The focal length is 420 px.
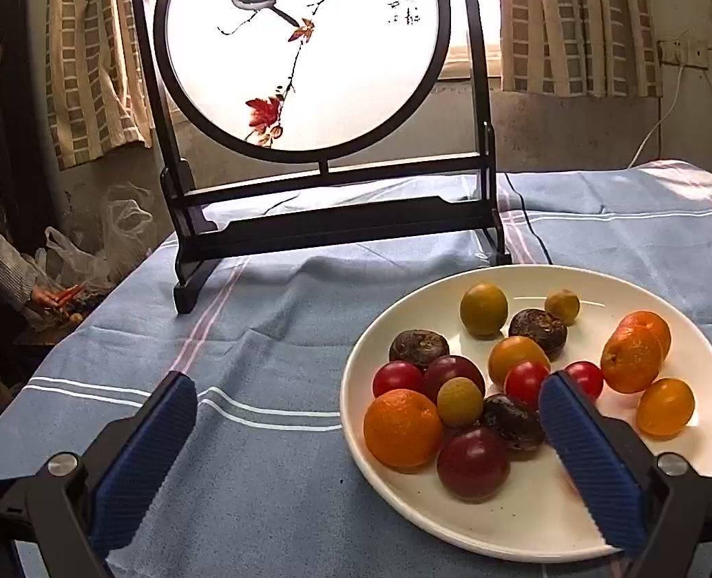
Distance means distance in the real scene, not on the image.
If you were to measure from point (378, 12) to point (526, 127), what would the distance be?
81.3cm

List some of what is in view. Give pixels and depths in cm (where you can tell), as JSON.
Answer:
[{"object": "black-framed round bird screen", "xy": [305, 19], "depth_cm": 34.9}, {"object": "white plate", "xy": [702, 466]}]

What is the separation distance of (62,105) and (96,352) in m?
0.89

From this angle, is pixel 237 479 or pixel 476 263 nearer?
pixel 237 479

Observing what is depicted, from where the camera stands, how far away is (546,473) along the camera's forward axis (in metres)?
0.21

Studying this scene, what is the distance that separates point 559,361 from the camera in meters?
0.28

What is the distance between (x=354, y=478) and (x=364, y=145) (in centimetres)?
31.5

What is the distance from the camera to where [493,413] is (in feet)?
0.69

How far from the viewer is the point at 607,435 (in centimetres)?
7.7

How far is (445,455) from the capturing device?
7.87 inches

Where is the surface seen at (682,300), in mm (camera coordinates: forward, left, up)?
(309, -303, -17)

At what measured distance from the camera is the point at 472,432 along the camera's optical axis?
0.20m

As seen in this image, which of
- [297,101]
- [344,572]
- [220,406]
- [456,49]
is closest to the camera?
[344,572]

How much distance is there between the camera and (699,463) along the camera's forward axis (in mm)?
159

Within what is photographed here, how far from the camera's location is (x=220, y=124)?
39.6cm

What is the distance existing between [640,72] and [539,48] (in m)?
0.26

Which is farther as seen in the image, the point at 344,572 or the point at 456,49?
the point at 456,49

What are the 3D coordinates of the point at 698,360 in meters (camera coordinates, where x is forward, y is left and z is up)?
(0.217, -0.234, -0.055)
